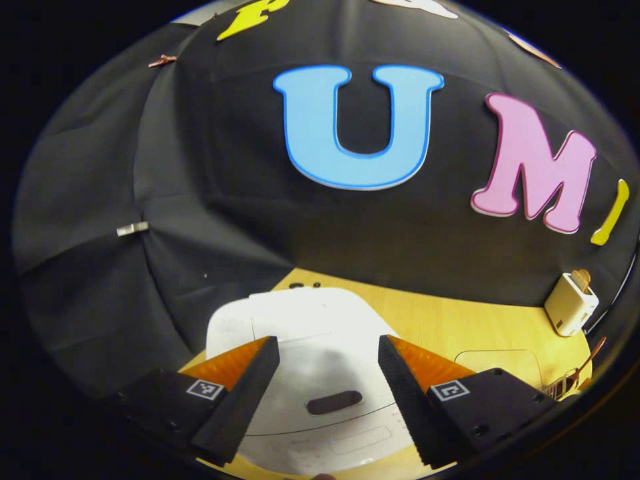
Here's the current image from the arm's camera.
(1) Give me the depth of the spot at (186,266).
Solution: roughly 0.594 metres
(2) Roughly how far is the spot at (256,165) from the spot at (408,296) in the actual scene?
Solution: roughly 0.576 metres
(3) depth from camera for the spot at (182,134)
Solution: roughly 0.457 metres
